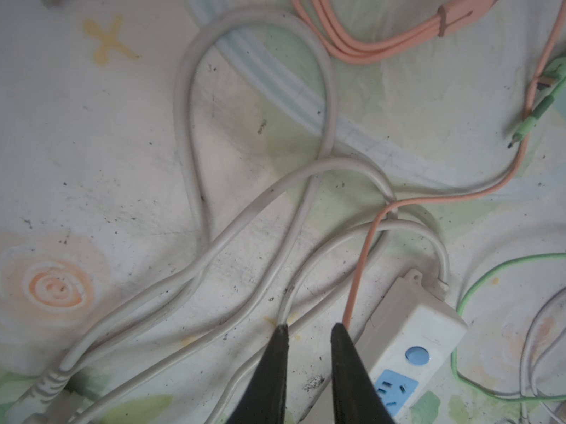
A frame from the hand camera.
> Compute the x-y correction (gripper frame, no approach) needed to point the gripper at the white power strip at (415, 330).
Move 7.0 centimeters to the right and 5.3 centimeters down.
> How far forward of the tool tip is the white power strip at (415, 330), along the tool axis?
4.4 centimeters along the approach axis.
